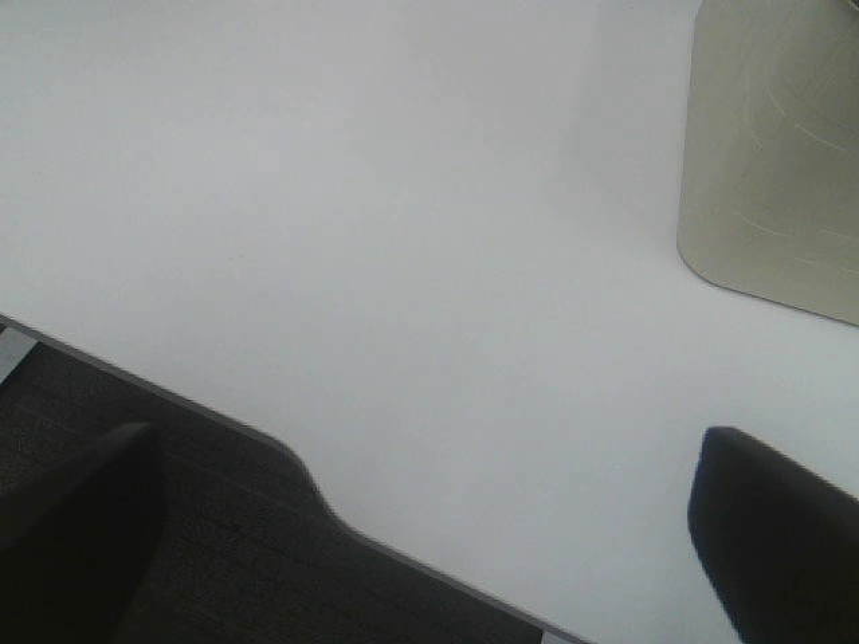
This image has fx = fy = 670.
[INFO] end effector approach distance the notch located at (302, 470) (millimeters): 186
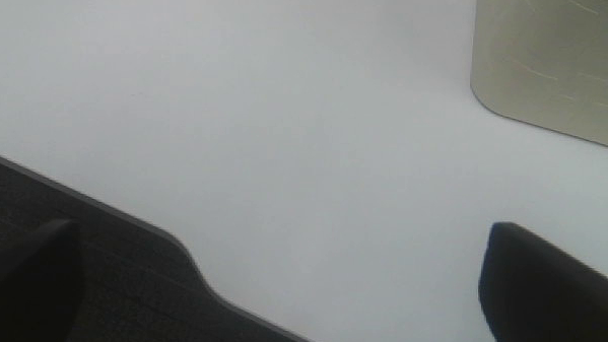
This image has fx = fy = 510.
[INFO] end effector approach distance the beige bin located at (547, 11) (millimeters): 220
